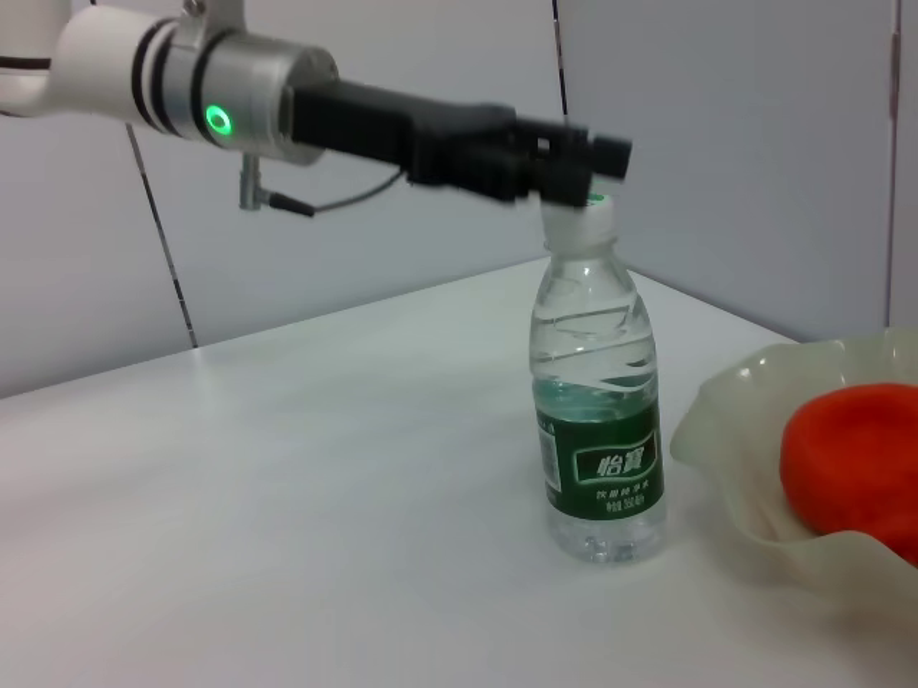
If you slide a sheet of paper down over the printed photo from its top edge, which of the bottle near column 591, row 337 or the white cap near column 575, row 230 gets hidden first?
the white cap
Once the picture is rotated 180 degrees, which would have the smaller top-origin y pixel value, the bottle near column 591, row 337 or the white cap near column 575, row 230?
the bottle
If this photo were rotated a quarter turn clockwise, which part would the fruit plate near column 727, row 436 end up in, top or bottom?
bottom
